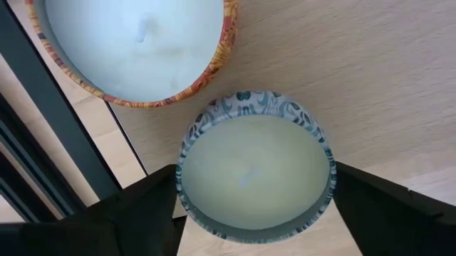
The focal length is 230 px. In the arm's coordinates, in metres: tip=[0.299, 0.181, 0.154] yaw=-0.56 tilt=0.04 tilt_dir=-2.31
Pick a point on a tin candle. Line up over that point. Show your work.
Tin candle: at (255, 171)
Where the gripper would land: (251, 170)
Offset right in the picture ~ 0.001 m
Offset up in the picture ~ 0.006 m
Picture right, in the arm's axes = (cos(yaw), sin(yaw)) = (cos(-0.56), sin(-0.56)) = (0.847, -0.531)
Picture up, in the arm's axes = (-sin(yaw), cos(yaw)) = (0.531, 0.847)
Move = offset right * picture right + offset up * picture up = 0.001 * (0.847, -0.531) + 0.006 * (0.531, 0.847) = (0.004, 0.005) m
Goal = tip + move = (0.299, 0.181) + (0.004, 0.005) = (0.303, 0.186) m
Distance to move = sqrt(0.004**2 + 0.005**2) = 0.006 m
Lined up before moving (within 0.02 m)? 0.006 < 0.02, so yes
